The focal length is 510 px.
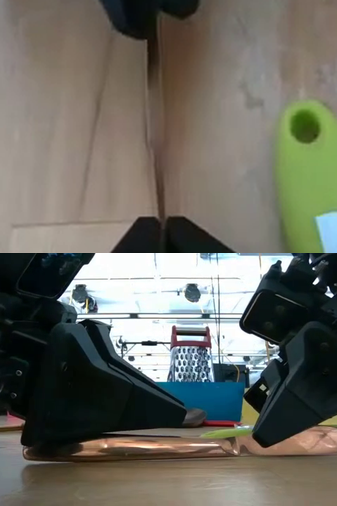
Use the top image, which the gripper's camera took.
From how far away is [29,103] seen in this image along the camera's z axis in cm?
15.6

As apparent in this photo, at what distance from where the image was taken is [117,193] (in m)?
0.13

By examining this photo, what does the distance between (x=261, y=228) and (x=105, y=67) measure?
69 mm

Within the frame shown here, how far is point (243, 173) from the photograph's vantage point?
0.400 feet

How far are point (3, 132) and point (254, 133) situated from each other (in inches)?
2.99

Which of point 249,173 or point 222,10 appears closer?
point 249,173

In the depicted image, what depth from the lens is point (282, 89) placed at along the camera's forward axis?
13.0 centimetres

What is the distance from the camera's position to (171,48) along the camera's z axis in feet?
0.49

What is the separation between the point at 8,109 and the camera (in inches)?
6.22

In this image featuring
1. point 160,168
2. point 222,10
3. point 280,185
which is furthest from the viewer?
point 222,10

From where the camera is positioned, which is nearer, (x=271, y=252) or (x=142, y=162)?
(x=271, y=252)

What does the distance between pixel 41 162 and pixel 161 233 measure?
0.06m

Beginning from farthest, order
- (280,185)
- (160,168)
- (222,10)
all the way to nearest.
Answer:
1. (222,10)
2. (160,168)
3. (280,185)

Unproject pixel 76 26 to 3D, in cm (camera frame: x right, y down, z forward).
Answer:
(-3.0, -3.3, 16.7)

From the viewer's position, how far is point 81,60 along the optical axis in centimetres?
15.8

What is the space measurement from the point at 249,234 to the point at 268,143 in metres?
0.02

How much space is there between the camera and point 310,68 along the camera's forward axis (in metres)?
0.13

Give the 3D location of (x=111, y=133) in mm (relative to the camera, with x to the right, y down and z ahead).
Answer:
(-16, 2, 140)

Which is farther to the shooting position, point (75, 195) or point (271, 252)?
point (75, 195)

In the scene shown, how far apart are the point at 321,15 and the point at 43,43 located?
0.09m

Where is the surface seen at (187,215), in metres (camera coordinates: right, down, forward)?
(0.004, 0.021, 0.121)

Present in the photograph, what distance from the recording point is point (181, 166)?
128 millimetres
